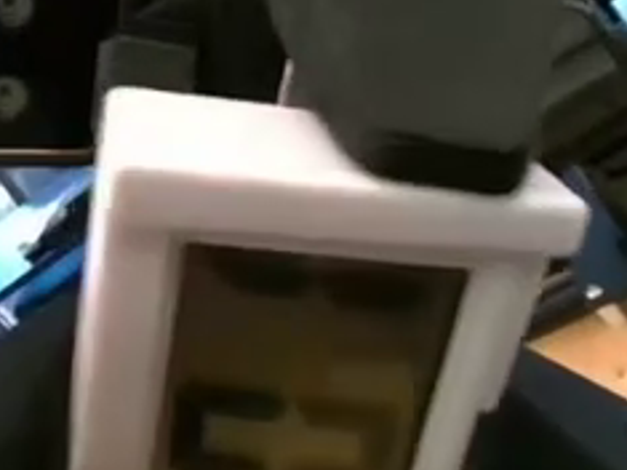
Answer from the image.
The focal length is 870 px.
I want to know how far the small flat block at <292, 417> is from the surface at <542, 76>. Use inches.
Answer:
1.4
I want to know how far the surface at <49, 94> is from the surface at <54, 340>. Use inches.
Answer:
3.4
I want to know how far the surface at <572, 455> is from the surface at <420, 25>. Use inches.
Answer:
1.5
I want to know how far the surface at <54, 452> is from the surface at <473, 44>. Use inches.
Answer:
2.1
